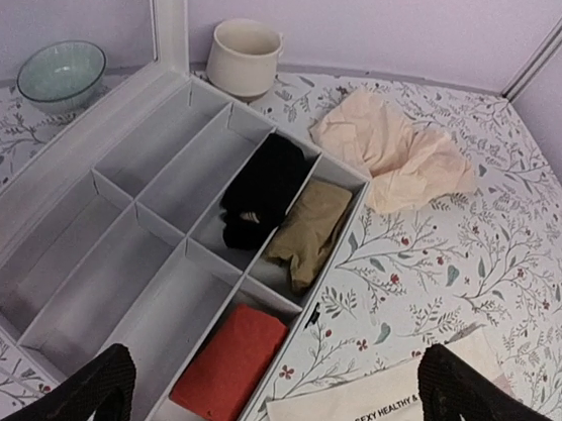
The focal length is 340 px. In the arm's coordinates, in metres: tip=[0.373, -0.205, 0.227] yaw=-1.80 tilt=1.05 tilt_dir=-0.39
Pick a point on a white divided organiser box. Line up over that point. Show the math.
White divided organiser box: at (98, 251)
Where the gripper would land: (219, 382)
Offset right in the picture ≈ -0.111 m
Offset up in the picture ≈ 0.097 m
Picture right, in the arm's axes = (cos(yaw), sin(yaw)) = (cos(-1.80), sin(-1.80)) = (-0.227, -0.974)
Picture up, in the arm's axes = (-sin(yaw), cos(yaw)) = (0.974, -0.227)
Move = offset right × picture right + offset up × picture up = -0.111 × (-0.227, -0.974) + 0.097 × (0.974, -0.227) = (0.120, 0.086) m
Goal = tip + move = (0.373, -0.205) + (0.120, 0.086) = (0.493, -0.119) m
Length of the move = √(0.120² + 0.086²) = 0.148 m
Lined up before moving (within 0.02 m)? 0.148 ≥ 0.02, so no
